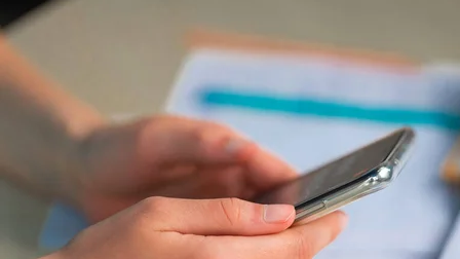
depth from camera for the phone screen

761 mm

